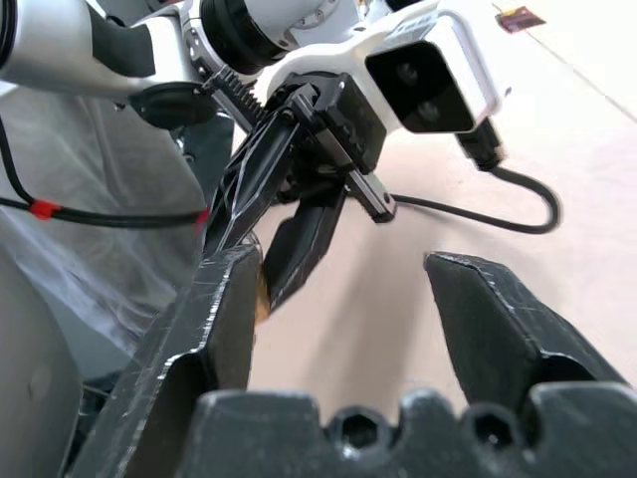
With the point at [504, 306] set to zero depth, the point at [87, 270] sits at 58.3 cm.
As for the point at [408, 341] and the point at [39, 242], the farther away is the point at [39, 242].
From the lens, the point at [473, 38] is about 13.4 cm away.
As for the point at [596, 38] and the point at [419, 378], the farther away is the point at [596, 38].
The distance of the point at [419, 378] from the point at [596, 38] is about 44.8 cm.
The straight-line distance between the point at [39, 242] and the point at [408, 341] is 61.6 cm.
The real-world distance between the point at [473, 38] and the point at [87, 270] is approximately 68.4 cm.
